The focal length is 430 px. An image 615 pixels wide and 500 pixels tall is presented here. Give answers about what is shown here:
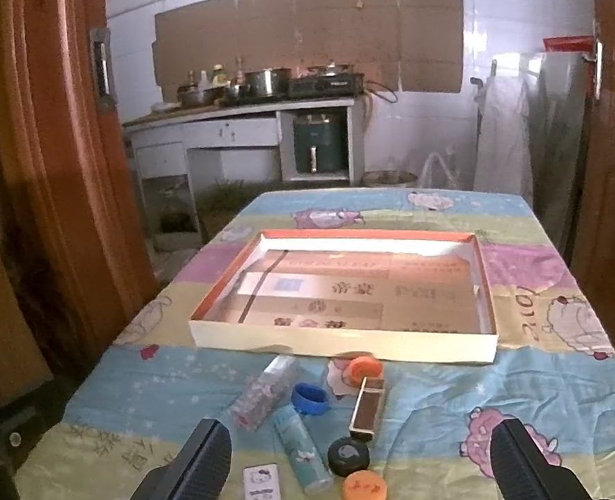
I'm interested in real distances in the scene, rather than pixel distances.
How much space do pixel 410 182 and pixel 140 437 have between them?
1985mm

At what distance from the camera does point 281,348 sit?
1.314ft

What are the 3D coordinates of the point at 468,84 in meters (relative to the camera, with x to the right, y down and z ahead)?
(0.825, -0.919, 2.059)

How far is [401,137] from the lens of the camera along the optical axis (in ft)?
7.400

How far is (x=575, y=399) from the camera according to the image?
295 millimetres

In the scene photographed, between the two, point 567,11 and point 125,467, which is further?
point 567,11

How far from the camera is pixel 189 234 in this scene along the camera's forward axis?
2297 millimetres

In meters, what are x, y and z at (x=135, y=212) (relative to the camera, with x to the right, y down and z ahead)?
(-0.217, -0.052, 0.510)

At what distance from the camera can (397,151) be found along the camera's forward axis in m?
2.287

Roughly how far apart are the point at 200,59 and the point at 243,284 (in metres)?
2.257

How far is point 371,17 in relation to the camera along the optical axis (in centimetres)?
204.1

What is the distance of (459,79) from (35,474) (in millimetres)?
2342

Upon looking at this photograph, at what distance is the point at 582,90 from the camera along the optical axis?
3.849 feet

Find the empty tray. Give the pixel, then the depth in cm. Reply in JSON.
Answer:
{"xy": [344, 345], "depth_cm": 38.0}

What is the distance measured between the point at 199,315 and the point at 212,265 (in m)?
0.170

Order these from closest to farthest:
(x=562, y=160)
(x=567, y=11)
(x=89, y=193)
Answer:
(x=89, y=193), (x=562, y=160), (x=567, y=11)

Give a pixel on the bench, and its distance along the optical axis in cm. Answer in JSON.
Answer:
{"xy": [564, 392], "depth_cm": 30.5}

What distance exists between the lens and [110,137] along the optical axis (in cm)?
45.2

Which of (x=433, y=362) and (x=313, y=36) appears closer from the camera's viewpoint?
(x=433, y=362)
